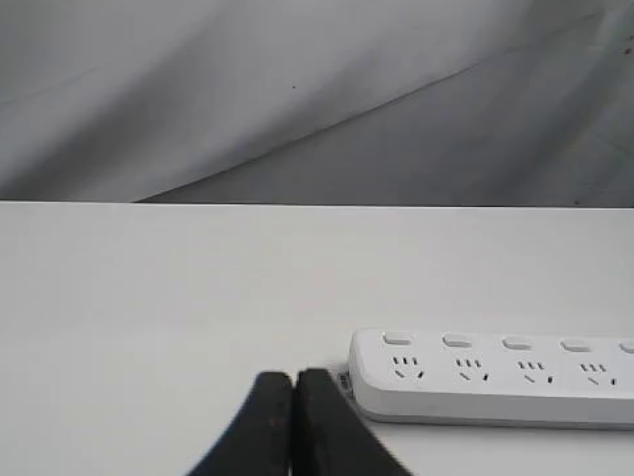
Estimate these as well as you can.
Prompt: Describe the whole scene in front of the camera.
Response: A flat, pale surface fills most of the view, with a white power strip lying on it at the right. Behind the surface hangs a wrinkled grey sheet or cover. Dark gripper fingers reach in from the bottom edge.

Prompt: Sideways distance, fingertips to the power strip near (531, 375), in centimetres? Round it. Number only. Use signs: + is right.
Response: +15

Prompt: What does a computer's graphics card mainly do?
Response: Renders images for the display

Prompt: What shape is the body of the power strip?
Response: It is a long, low box with rounded corners.

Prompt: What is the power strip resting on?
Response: A flat white surface

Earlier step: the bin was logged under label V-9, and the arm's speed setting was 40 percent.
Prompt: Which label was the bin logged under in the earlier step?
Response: The bin was logged under label V-9.

